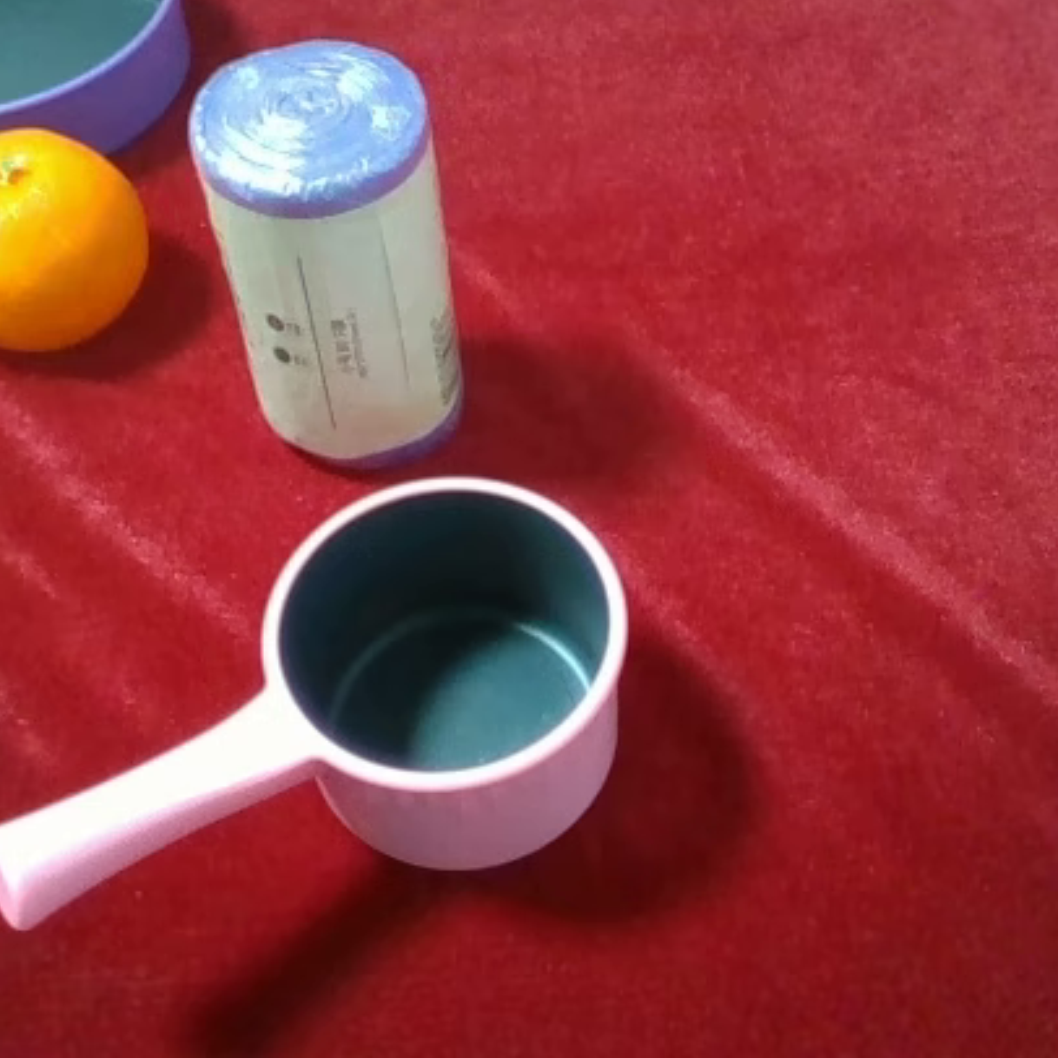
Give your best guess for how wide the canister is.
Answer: 6.0 centimetres
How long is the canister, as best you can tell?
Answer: 12.1 centimetres
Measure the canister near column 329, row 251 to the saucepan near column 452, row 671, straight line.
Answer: 11.7 centimetres
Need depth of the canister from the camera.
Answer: 40.3 centimetres
